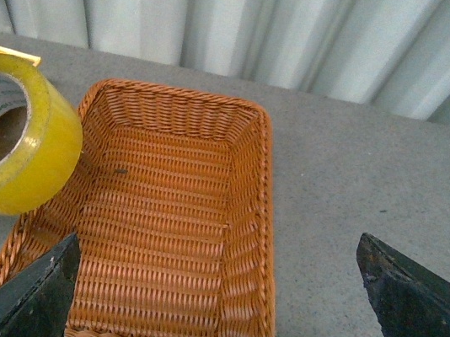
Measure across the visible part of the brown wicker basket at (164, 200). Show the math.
Physical size ≈ 24.4 cm
Opposite edges: (17, 221), (271, 221)
Size in the image = 271 - 17 = 254 px
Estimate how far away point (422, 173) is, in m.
0.505
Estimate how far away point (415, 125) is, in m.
0.584
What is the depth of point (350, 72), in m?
0.580
